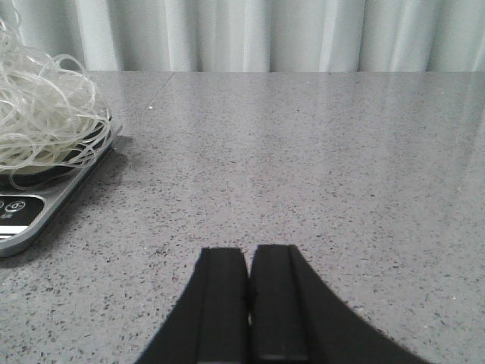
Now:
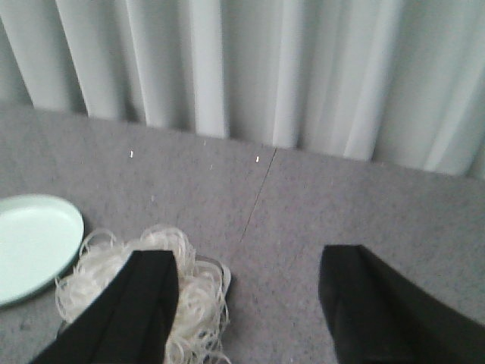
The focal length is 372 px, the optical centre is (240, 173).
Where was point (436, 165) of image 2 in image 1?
[328, 68]
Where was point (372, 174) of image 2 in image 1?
[271, 77]
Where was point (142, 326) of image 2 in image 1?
on the gripper
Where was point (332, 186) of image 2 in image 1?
[233, 85]
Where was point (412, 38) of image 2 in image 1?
out of view
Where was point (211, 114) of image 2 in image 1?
[101, 52]
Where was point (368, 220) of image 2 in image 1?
[271, 97]
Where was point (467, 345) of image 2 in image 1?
on the gripper
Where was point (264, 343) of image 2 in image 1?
[166, 170]
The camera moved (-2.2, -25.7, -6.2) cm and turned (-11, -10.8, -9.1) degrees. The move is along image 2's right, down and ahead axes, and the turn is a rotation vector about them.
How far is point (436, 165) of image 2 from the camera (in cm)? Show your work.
Match in image 1: (328, 68)
Lens distortion: small
With the camera's turn undone = (328, 68) rotated by (11, 10.8, 9.1) degrees = (441, -2)
Parallax in y = -2 - 165 = -167 px
Pixels from centre = -2 - 173 = -175 px
Depth = (focal length * move down - pixels from centre * move ahead) / parallax = (372 * (-25.7) - (-175) * (-6.2)) / (-167) = (-9560.4 - 1085) / (-167) = -10645.4 / (-167) = 63.7 cm
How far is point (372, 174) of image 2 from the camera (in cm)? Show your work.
Match in image 1: (271, 77)
Lens distortion: small
With the camera's turn undone = (271, 77) rotated by (11, 10.8, 9.1) degrees = (371, 3)
Parallax in y = 3 - 174 = -171 px
Pixels from centre = 3 - 173 = -170 px
Depth = (focal length * move down - pixels from centre * move ahead) / parallax = (372 * (-25.7) - (-170) * (-6.2)) / (-171) = (-9560.4 - 1054) / (-171) = -10614.4 / (-171) = 62.1 cm
